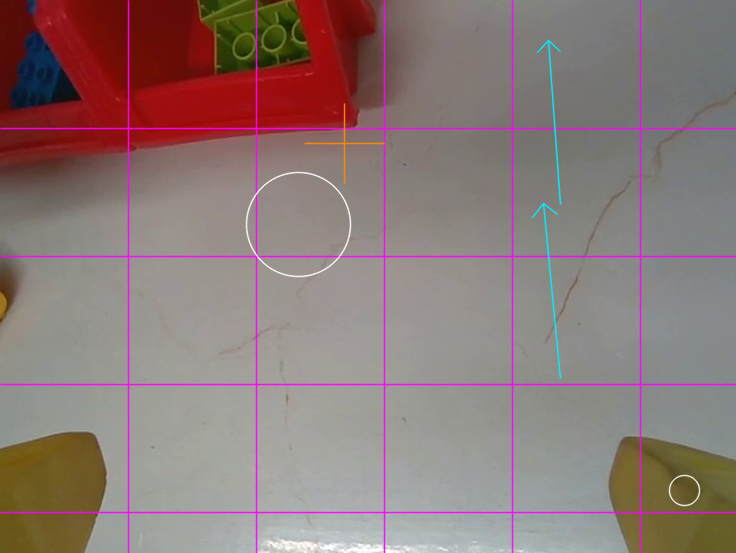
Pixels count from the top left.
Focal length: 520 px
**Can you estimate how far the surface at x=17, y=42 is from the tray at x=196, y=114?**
17.0 centimeters.

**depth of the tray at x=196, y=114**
23.1 centimeters.

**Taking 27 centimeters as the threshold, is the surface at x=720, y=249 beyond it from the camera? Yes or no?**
No.

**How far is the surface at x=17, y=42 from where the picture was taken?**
30.4 centimeters.

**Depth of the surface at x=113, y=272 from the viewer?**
29.1 centimeters.

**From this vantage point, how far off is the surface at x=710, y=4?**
20.0 centimeters.

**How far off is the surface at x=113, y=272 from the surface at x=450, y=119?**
20.6 centimeters.

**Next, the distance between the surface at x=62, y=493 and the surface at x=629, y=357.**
19.2 centimeters.

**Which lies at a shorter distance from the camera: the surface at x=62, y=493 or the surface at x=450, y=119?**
The surface at x=62, y=493.

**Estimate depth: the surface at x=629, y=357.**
20.0 centimeters.

